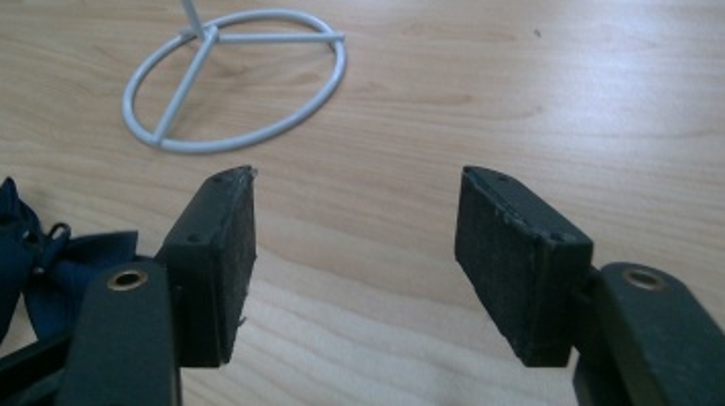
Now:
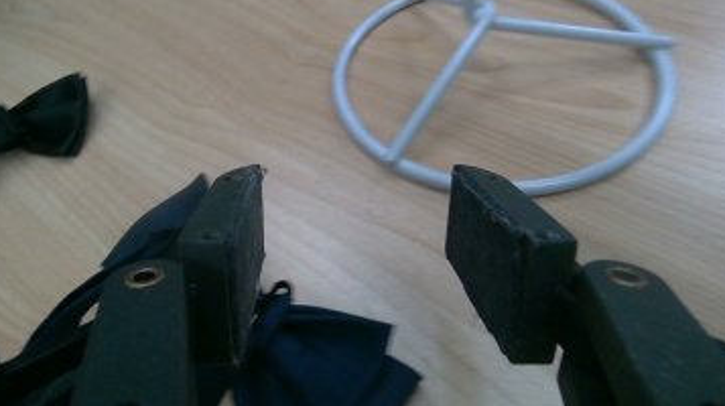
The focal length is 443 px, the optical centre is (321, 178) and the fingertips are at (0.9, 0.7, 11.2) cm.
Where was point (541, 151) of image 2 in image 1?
[261, 116]
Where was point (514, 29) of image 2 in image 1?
[237, 41]
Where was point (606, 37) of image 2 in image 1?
[301, 38]
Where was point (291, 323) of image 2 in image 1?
[68, 250]
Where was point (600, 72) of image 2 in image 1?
[305, 62]
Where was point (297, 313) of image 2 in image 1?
[72, 242]
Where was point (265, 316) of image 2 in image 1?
[47, 249]
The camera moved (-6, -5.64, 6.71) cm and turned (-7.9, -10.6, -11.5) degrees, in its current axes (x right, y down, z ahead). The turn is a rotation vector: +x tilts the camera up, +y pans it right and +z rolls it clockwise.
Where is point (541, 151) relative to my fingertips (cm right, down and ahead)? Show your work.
In image 1: (261, 116)
Lens distortion: small
With the camera's turn undone = (261, 116) rotated by (7.9, 10.6, 11.5) degrees = (362, 50)
Disparity in x = 362 - 541 = -179 px
Pixels from centre = 362 - 321 = 41 px
Depth = (focal length * move right - pixels from centre * move ahead) / disparity = (443 * (-6) - 41 * 6.71) / (-179) = (-2658 - 275.11) / (-179) = -2933.11 / (-179) = 16.4 cm
Right of the camera = (x - centre x) * depth / focal length = (541 - 321) * 16.4 / 443 = 8.1 cm
Down from the camera = (y - centre y) * depth / focal length = (151 - 178) * 16.4 / 443 = -1.0 cm
Offset = (right, down, depth) - fingertips = (8.1, -1.0, 16.4) - (0.9, 0.7, 11.2) = (7.2, -1.7, 5.2) cm
Between the fingers? no
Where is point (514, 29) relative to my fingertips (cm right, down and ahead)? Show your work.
In image 1: (237, 41)
Lens distortion: small
With the camera's turn undone = (237, 41) rotated by (7.9, 10.6, 11.5) degrees = (354, -34)
Disparity in x = 354 - 514 = -160 px
Pixels from centre = 354 - 321 = 33 px
Depth = (focal length * move right - pixels from centre * move ahead) / disparity = (443 * (-6) - 33 * 6.71) / (-160) = (-2658 - 221.43) / (-160) = -2879.43 / (-160) = 18.0 cm
Right of the camera = (x - centre x) * depth / focal length = (514 - 321) * 18.0 / 443 = 7.8 cm
Down from the camera = (y - centre y) * depth / focal length = (29 - 178) * 18.0 / 443 = -6.1 cm
Offset = (right, down, depth) - fingertips = (7.8, -6.1, 18.0) - (0.9, 0.7, 11.2) = (6.9, -6.8, 6.8) cm
Between the fingers? no
